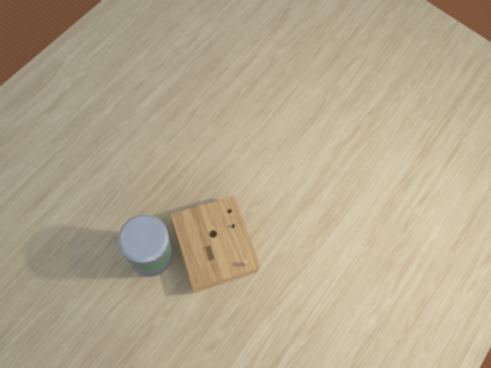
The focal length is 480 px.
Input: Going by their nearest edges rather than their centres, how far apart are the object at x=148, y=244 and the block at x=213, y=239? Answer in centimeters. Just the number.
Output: 1.3
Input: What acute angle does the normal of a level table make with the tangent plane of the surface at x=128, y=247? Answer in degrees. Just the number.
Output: 89
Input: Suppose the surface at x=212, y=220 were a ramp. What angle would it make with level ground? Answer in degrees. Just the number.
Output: 0
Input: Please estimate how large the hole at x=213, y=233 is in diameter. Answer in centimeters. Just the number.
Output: 1.2
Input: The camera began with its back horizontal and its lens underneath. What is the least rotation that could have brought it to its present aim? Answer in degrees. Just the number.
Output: 21
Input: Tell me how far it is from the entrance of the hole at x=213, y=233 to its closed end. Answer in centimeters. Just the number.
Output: 1.9
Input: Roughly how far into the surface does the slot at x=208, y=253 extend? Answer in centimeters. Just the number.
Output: 0.9
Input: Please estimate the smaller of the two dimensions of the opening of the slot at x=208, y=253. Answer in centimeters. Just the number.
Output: 1.2
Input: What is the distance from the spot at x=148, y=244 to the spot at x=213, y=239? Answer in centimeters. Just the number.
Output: 11.9
